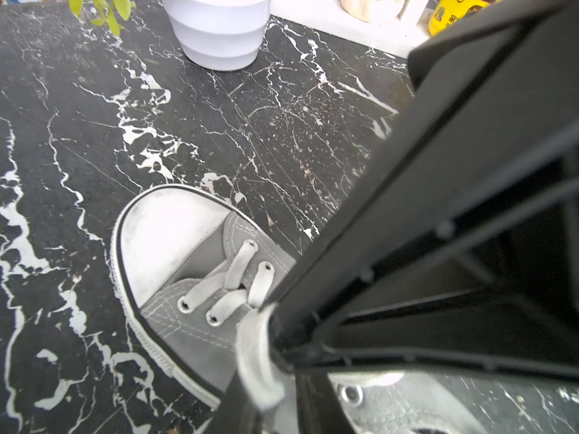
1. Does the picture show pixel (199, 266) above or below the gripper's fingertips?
above
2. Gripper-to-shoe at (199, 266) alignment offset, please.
left 4.5 cm and up 0.4 cm
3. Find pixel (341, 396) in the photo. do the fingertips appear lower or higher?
higher
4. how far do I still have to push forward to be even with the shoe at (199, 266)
approx. 4.2 cm
